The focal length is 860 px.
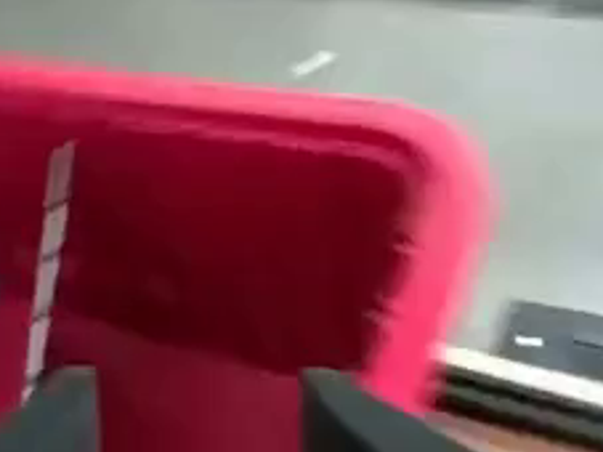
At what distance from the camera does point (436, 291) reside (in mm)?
291

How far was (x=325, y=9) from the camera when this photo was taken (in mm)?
2042

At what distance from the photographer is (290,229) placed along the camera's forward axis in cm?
38.2

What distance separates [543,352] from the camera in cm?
87.1

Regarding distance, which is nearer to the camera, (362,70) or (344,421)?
(344,421)

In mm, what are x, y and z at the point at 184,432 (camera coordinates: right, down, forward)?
(-63, 111, 456)

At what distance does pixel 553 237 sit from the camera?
1551 millimetres

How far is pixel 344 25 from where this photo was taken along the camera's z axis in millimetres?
1990

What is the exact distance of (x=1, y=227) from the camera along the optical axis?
0.453 m

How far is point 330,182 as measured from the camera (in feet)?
1.153

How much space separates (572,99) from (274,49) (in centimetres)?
62.0

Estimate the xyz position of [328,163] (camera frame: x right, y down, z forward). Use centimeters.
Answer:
(0.9, -2.4, 34.4)

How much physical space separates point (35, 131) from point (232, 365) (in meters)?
0.175

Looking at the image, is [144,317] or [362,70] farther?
[362,70]

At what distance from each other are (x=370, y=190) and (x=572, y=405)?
21.6 cm

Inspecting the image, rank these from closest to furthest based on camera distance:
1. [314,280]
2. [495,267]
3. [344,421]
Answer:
[344,421] < [314,280] < [495,267]

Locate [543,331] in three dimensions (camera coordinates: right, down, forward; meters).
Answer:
(0.226, 0.103, 0.887)

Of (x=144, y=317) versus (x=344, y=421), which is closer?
(x=344, y=421)

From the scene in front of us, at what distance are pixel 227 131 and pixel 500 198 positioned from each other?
1320 millimetres

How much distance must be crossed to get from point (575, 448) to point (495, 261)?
41.61 inches

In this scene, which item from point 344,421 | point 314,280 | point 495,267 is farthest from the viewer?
point 495,267

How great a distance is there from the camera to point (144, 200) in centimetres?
39.9
